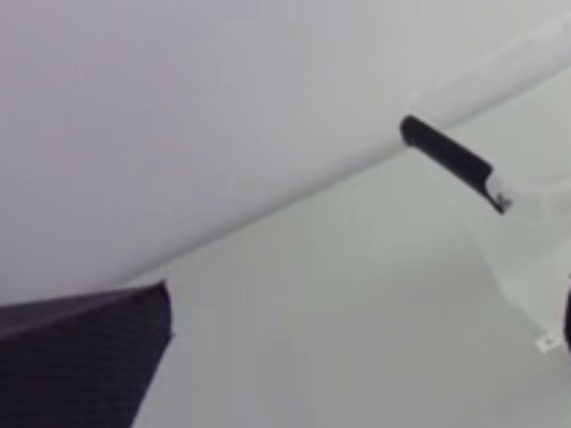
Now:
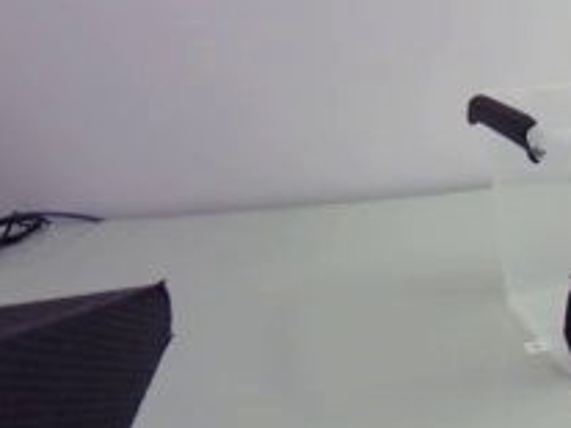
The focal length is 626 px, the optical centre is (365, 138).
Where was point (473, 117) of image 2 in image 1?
[409, 139]
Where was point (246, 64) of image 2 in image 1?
[143, 102]
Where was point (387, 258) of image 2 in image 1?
[362, 263]
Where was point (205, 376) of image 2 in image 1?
out of view
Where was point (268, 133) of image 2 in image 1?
[193, 161]
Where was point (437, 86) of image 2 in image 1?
[347, 50]
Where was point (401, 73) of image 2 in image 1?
[305, 50]
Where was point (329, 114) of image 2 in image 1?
[247, 119]
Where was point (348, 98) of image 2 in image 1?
[260, 95]
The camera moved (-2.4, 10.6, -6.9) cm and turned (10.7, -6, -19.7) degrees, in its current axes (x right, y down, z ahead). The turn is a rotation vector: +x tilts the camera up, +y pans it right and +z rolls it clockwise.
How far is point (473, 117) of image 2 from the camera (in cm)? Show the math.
Match in image 1: (409, 139)
Lens distortion: small
Corrected for the turn = (409, 139) rotated by (-10.7, 6, 19.7) degrees = (453, 283)
Parallax in y = 283 - 117 = 166 px
Pixels from centre = 283 - 138 = 145 px
Depth = (focal length * move down - pixels from centre * move ahead) / parallax = (626 * 10.6 - 145 * (-6.9)) / 166 = (6635.6 - (-1000.5)) / 166 = 7636.1 / 166 = 46.0 cm
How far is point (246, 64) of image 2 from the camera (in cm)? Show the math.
Match in image 1: (143, 102)
Lens distortion: too large to triangulate
Depth by eye ~ 75.7 cm
